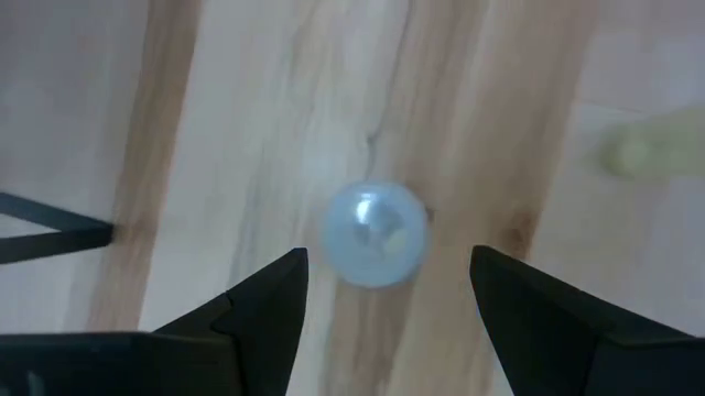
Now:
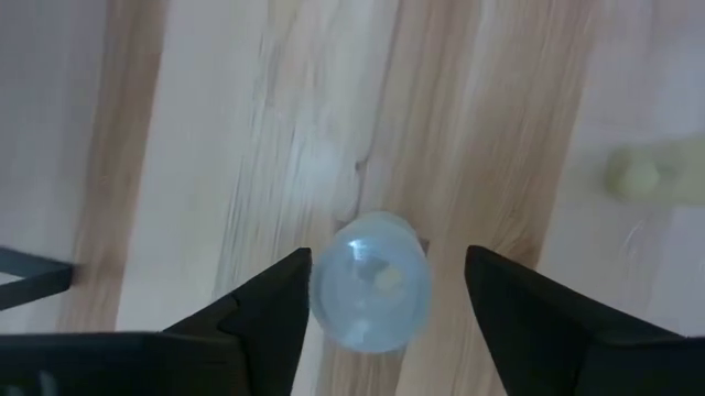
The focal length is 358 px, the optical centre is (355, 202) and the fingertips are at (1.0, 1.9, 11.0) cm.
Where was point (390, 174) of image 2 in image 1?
[399, 148]
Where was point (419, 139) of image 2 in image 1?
[426, 116]
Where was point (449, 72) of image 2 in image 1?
[456, 56]
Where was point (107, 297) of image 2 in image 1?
[140, 256]
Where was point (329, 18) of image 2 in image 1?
[348, 5]
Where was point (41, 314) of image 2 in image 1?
[83, 266]
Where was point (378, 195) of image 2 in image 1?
[388, 166]
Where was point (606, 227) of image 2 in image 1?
[601, 199]
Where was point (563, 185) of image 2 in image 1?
[561, 160]
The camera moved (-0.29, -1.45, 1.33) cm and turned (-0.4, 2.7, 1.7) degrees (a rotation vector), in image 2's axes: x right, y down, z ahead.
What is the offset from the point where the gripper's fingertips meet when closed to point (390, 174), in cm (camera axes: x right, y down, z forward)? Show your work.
In image 1: (399, 148)
Lens distortion: small
With the camera's turn undone = (399, 148) rotated by (0.4, -2.7, -1.7) degrees = (380, 145)
Parallax in y = 145 - 174 = -29 px
Pixels from centre = 145 - 202 = -57 px
Depth = (focal length * move down - pixels from centre * move ahead) / parallax = (358 * (-1.45) - (-57) * 1.33) / (-29) = (-519.1 - (-75.81)) / (-29) = -443.29 / (-29) = 15.3 cm
Right of the camera = (x - centre x) * depth / focal length = (390 - 355) * 15.3 / 358 = 1.5 cm
Down from the camera = (y - centre y) * depth / focal length = (174 - 202) * 15.3 / 358 = -1.2 cm
From the fingertips = (right, down, depth) - fingertips = (1.5, -1.2, 15.3) - (1.0, 1.9, 11.0) = (0.5, -3.1, 4.3) cm
Would the fingertips close on that exact spot? no
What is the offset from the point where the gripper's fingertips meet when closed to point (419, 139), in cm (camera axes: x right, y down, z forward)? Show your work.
In image 1: (426, 116)
Lens distortion: small
With the camera's turn undone = (426, 116) rotated by (0.4, -2.7, -1.7) degrees = (406, 112)
Parallax in y = 112 - 139 = -27 px
Pixels from centre = 112 - 202 = -90 px
Depth = (focal length * move down - pixels from centre * move ahead) / parallax = (358 * (-1.45) - (-90) * 1.33) / (-27) = (-519.1 - (-119.7)) / (-27) = -399.4 / (-27) = 14.8 cm
Right of the camera = (x - centre x) * depth / focal length = (419 - 355) * 14.8 / 358 = 2.6 cm
Down from the camera = (y - centre y) * depth / focal length = (139 - 202) * 14.8 / 358 = -2.6 cm
From the fingertips = (right, down, depth) - fingertips = (2.6, -2.6, 14.8) - (1.0, 1.9, 11.0) = (1.6, -4.5, 3.8) cm
Would the fingertips close on that exact spot? no
